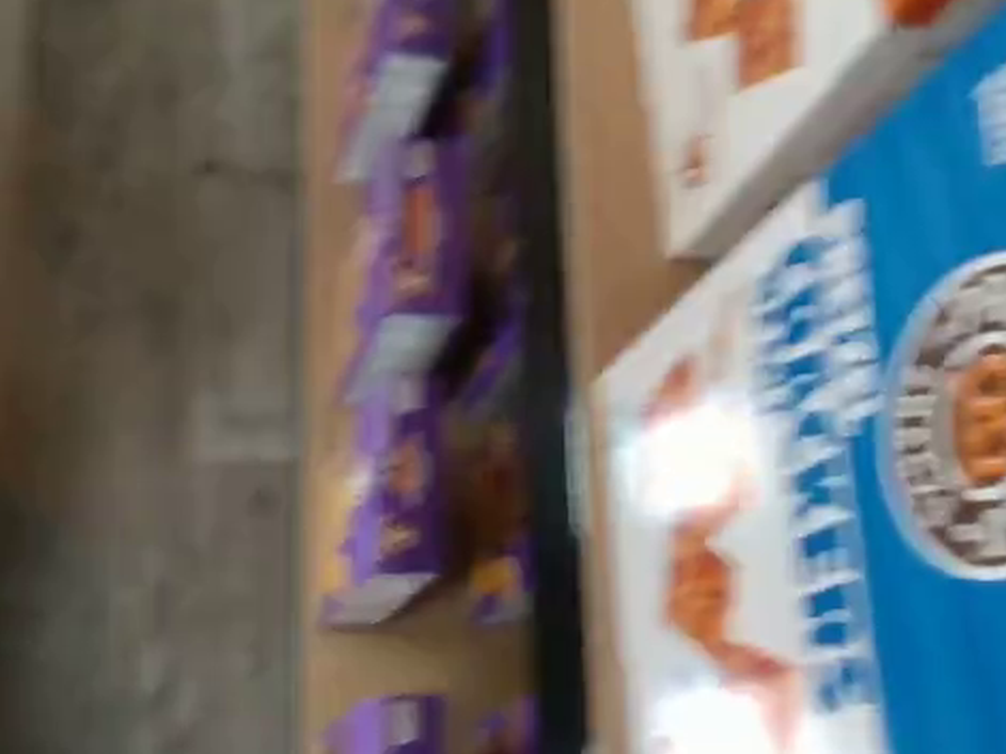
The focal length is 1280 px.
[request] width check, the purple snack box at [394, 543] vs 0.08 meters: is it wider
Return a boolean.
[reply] False
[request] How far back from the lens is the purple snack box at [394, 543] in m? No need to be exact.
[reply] 0.83
